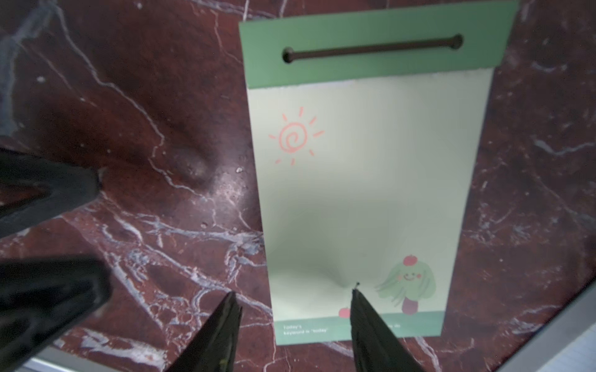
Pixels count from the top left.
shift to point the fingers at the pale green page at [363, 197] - 3.0 centimetres right, 4.2 centimetres up
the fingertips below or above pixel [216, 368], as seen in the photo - above
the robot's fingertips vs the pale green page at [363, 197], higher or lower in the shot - lower
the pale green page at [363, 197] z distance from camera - 9.0 centimetres
